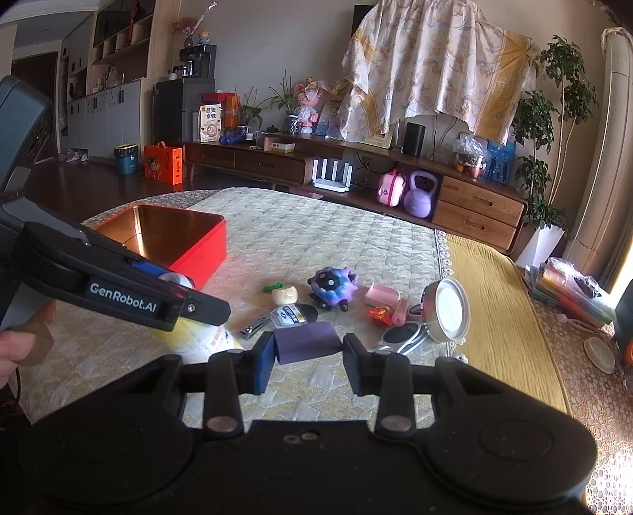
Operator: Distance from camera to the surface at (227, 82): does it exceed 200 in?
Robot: No.
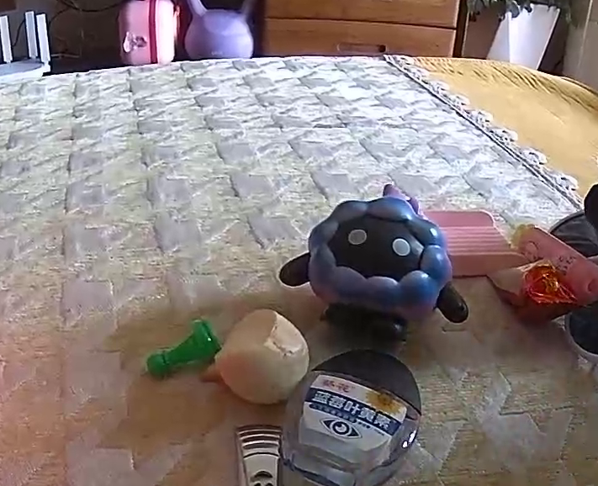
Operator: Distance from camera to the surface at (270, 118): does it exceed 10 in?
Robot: Yes.
